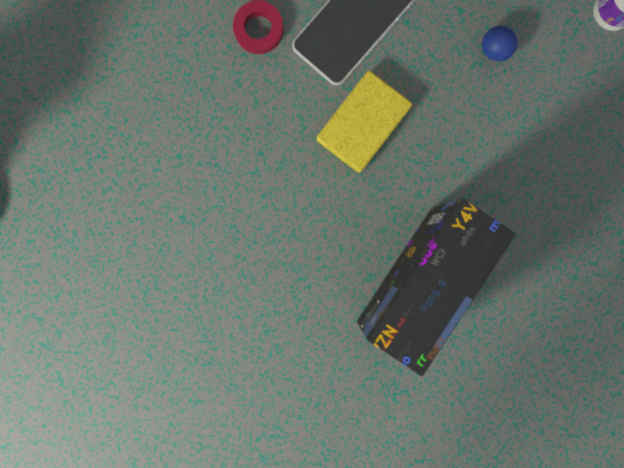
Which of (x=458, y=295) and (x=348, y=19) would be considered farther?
(x=348, y=19)

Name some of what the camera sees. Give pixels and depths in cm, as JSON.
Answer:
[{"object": "box", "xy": [434, 283], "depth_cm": 72.2}, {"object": "sponge", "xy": [364, 122], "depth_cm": 88.6}]

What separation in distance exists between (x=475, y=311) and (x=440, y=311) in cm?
20.2

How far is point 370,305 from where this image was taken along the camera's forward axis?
0.877 meters

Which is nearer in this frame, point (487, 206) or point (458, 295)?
point (458, 295)

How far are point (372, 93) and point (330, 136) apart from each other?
0.069 m

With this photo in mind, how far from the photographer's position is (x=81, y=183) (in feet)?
2.990

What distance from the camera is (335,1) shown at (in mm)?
906

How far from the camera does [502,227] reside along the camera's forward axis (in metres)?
0.722

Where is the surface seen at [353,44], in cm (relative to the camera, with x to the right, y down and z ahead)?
(4.8, -21.9, 90.6)

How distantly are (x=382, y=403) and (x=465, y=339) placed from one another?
0.397ft

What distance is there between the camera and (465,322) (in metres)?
0.909

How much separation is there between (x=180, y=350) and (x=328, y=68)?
1.208 feet

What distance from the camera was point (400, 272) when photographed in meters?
0.809

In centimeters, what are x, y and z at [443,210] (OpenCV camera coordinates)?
(13.3, -2.4, 79.7)

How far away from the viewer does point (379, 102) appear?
886mm

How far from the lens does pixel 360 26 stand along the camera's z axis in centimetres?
90.6
